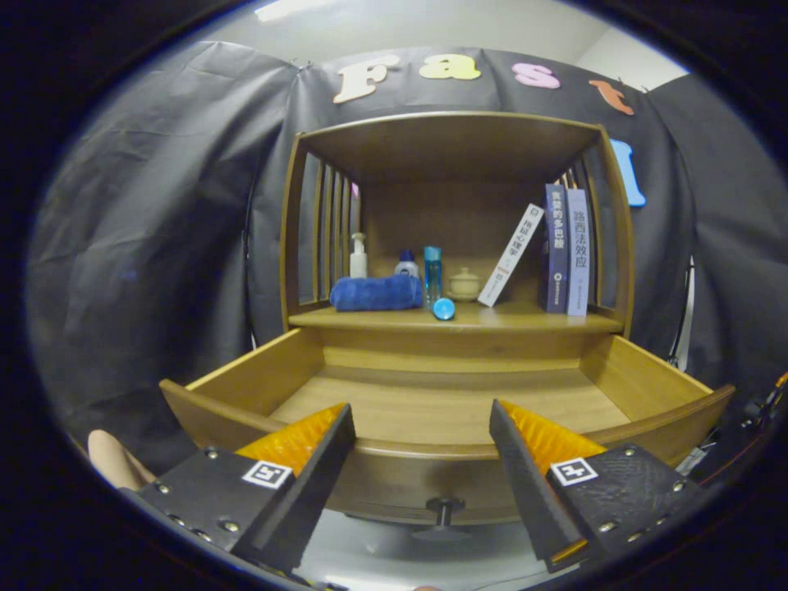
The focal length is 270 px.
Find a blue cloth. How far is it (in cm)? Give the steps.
Pixel: (373, 292)
Edge pixels: (330, 295), (422, 291)
Apparent span = √((422 − 330)² + (295 − 291)²) = 92 px
Actual span ≈ 16.8 cm
Depth = focal length × actual span ÷ apparent span = 270 × 16.8 ÷ 92 = 49.3 cm
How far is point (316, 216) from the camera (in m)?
0.48
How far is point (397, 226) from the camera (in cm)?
69.2
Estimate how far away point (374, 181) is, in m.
0.65
